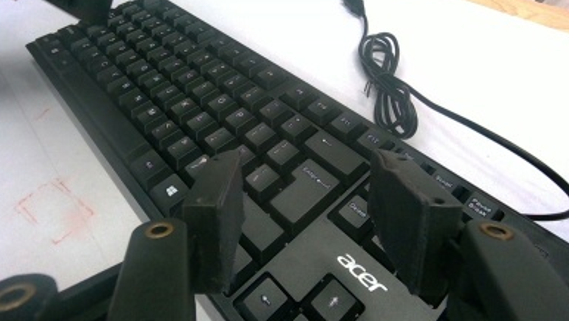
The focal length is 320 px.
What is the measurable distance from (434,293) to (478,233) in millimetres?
20

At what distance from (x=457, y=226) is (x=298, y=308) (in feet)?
0.259

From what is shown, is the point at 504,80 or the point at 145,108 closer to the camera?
the point at 145,108

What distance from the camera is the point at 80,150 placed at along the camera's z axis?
0.206 meters

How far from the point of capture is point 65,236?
16.8 cm

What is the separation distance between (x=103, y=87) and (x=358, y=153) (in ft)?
0.596

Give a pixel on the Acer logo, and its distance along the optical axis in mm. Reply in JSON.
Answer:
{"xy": [353, 265], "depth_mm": 138}

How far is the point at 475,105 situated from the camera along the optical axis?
0.228 meters

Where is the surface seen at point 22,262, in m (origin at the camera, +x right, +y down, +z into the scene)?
(-0.132, 0.052, 0.159)

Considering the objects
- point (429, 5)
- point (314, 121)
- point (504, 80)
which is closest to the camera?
point (314, 121)

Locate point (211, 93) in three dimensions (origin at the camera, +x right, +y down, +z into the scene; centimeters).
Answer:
(-4.7, -4.4, 20.7)

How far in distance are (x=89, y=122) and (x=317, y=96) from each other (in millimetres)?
148

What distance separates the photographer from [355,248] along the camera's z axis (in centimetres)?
14.3

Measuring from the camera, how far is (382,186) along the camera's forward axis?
3.63 inches

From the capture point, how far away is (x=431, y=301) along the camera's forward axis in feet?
0.421

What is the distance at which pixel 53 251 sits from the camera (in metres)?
0.163

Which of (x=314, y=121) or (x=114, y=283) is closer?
(x=114, y=283)

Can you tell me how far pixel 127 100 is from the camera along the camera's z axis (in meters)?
0.207
